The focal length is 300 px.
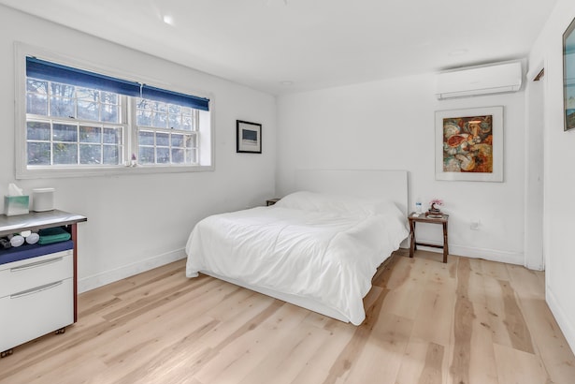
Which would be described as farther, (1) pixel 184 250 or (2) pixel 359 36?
(1) pixel 184 250

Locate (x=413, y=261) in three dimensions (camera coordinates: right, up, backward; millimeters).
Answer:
(1516, -835, -3571)

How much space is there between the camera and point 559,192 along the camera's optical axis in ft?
6.86

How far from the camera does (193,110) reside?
3.92m

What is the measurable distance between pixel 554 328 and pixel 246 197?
367 cm

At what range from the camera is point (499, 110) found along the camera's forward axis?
11.2ft

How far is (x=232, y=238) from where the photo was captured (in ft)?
9.34

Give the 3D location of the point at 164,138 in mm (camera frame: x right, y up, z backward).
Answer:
(-1470, 642, -3588)

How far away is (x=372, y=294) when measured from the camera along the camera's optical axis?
107 inches

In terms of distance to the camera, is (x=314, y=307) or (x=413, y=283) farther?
(x=413, y=283)

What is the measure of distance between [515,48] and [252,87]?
324cm

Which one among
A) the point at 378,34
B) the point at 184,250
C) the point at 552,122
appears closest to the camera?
the point at 552,122

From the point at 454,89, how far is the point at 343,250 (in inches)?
101

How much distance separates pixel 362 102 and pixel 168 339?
146 inches

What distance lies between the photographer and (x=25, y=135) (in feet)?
7.92

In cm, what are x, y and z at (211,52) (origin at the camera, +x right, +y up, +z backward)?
(-80, 146, -316)

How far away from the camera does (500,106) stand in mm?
3421

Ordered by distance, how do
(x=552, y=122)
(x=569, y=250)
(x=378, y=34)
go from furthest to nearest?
(x=378, y=34)
(x=552, y=122)
(x=569, y=250)

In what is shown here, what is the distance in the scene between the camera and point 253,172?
4741 mm

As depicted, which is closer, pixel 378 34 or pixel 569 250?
pixel 569 250

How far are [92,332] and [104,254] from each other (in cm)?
98

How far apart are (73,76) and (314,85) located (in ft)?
9.73

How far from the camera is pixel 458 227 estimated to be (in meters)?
3.73
